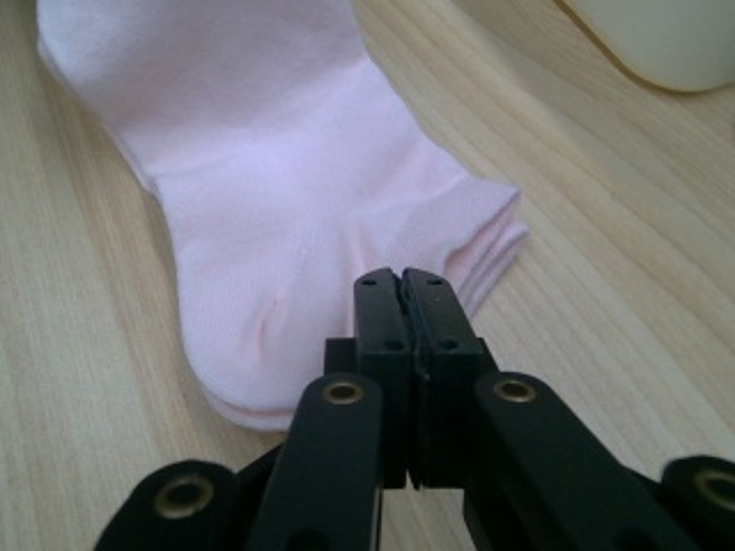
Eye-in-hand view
How far from point [265, 65] is point [17, 297] (mm)? Digits only.
93
how far is point [637, 129] from point [272, 113] in real life
Measure in mm. Digits only.
127
Between point [267, 191] and point [536, 81], what's the distance (mm)? Digits only.
113
Distance of point [265, 65] from the lens (mm)? Digits only.
143
Give me the depth of point [267, 191]. Measure in mm. Digits only.
136
Is point [536, 81] at a shallower depth than point [272, 113]? Reply YES or NO.
NO
